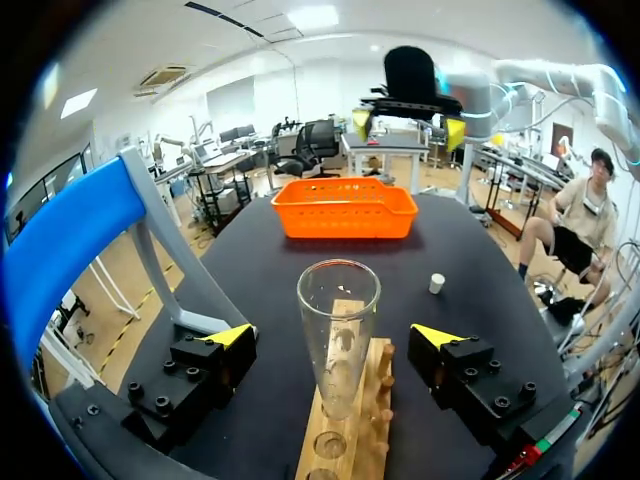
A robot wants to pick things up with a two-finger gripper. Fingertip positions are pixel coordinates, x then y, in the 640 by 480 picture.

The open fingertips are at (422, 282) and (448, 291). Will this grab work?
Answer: Yes

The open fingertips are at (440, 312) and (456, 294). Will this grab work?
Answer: No

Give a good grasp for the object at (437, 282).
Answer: [[423, 283], [446, 292]]

